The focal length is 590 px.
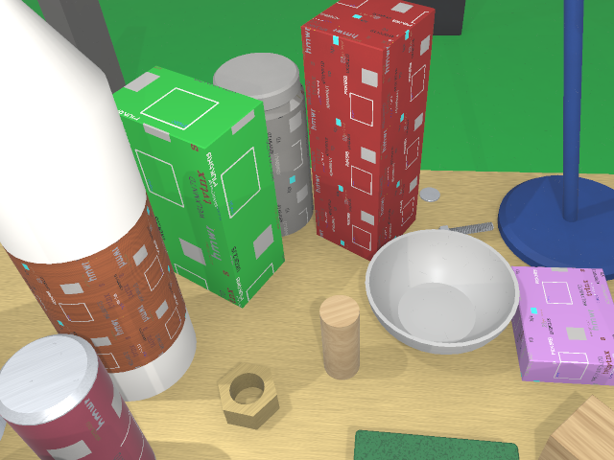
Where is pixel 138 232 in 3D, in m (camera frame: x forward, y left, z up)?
(0.351, 0.100, -0.001)

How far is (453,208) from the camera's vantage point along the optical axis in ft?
1.834

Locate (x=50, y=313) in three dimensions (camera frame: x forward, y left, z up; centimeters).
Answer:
(37.2, 16.2, -5.3)

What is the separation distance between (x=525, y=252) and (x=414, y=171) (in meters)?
0.116

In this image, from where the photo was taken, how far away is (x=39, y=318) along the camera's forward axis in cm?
49.8

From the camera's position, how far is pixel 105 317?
0.367 m

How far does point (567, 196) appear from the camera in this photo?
0.493 metres

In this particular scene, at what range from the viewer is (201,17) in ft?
7.919

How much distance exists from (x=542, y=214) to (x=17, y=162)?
1.386ft

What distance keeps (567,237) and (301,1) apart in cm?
219.8

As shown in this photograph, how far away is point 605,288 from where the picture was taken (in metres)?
0.447

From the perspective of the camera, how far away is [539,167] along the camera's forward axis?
1627 millimetres

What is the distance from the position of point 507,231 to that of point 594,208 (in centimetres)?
8.4

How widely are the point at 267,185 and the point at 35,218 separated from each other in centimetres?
18.6

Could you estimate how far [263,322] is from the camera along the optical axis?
48.0cm

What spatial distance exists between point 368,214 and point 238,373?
0.533 ft

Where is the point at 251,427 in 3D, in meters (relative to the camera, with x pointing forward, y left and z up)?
(0.415, 0.039, -0.140)

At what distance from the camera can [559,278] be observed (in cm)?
45.7
